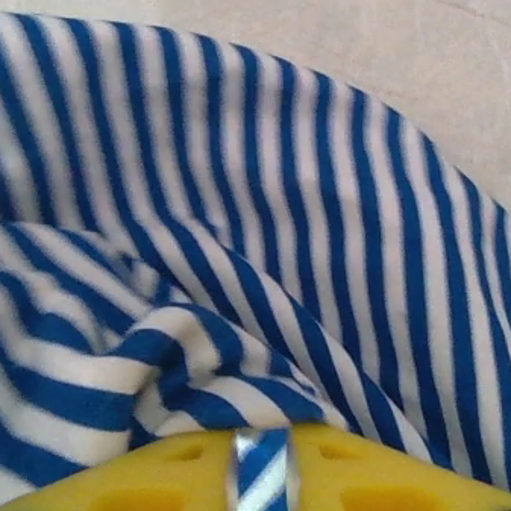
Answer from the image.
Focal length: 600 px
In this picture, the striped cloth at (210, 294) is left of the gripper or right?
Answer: left
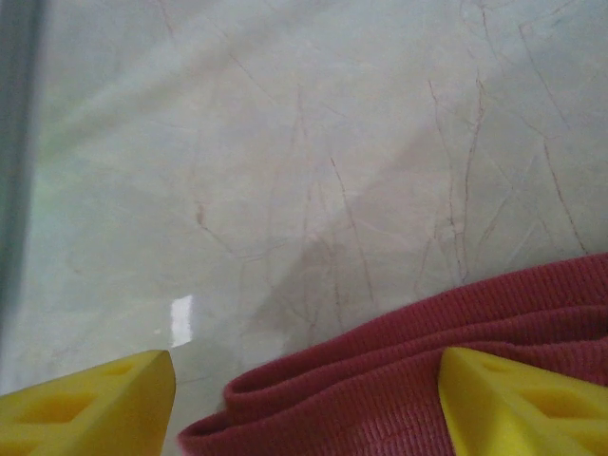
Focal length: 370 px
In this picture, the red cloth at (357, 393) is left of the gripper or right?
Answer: right
